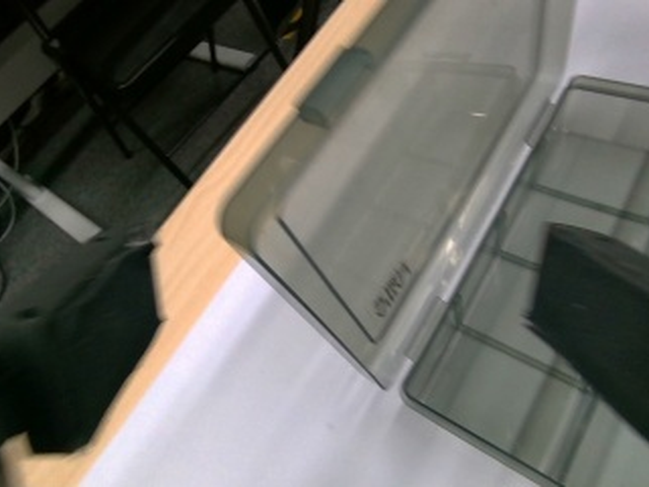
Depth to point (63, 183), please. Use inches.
56.2
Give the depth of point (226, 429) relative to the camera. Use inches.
9.6
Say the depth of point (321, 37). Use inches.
16.6
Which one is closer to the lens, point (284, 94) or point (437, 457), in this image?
point (437, 457)
